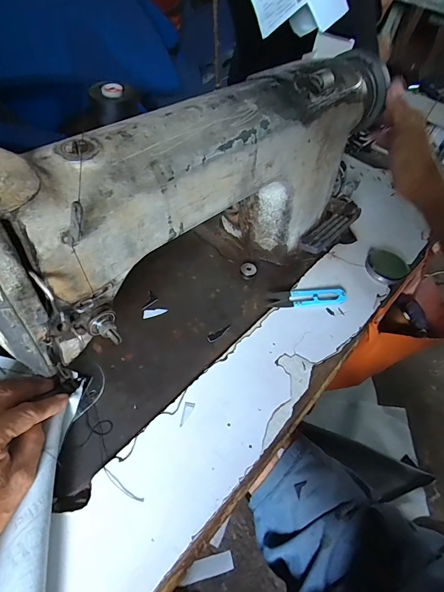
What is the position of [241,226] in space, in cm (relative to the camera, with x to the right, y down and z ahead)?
(2.6, -9.1, 46.8)

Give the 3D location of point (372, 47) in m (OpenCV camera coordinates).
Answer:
(0.484, -0.799, 1.140)

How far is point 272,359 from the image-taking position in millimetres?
396

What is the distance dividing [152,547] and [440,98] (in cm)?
288.0

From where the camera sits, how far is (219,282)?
0.46 metres

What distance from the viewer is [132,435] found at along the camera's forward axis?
13.17 inches

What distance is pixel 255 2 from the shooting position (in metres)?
0.53

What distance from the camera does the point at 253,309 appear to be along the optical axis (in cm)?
43.8

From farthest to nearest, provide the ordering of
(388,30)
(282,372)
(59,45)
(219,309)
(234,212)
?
(388,30), (59,45), (234,212), (219,309), (282,372)

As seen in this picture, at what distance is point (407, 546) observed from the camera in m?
0.45

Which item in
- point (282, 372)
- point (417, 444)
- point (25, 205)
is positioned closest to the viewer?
point (25, 205)

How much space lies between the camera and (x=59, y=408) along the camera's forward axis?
1.067 feet

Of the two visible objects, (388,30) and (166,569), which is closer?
(166,569)

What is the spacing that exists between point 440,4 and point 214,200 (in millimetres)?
2385

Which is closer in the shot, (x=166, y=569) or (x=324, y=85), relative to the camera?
(x=166, y=569)

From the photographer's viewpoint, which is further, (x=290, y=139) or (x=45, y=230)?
(x=290, y=139)

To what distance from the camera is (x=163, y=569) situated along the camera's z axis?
0.28m

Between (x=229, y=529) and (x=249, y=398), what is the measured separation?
758 millimetres

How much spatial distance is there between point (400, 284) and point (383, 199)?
0.21 meters

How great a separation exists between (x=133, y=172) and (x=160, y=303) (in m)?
0.23

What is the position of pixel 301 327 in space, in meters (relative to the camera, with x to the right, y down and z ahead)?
(0.095, 0.038, 0.424)

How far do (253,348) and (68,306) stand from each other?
0.722 feet

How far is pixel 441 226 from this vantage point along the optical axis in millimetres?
456
